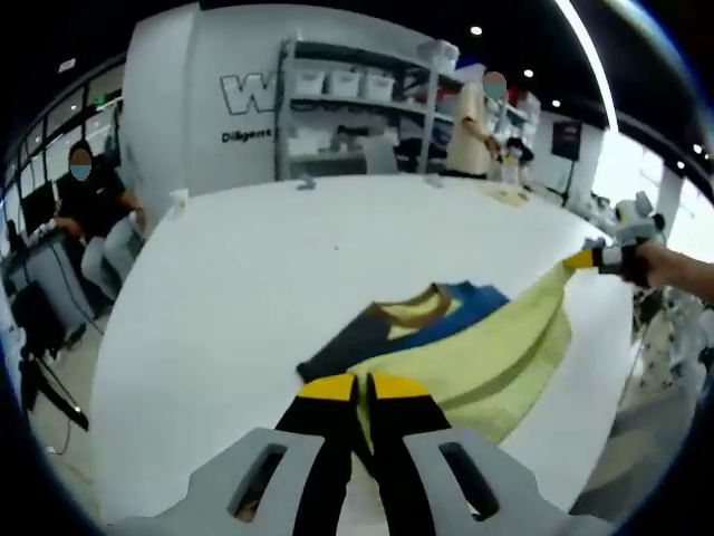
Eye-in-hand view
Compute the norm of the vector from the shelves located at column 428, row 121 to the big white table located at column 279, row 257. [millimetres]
2478 millimetres
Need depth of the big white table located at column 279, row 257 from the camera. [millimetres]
438 millimetres
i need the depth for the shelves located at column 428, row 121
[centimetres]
214.5 centimetres
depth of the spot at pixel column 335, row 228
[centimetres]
55.7 centimetres
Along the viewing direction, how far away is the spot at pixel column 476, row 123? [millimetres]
1241 millimetres
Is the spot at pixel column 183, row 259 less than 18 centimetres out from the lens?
no
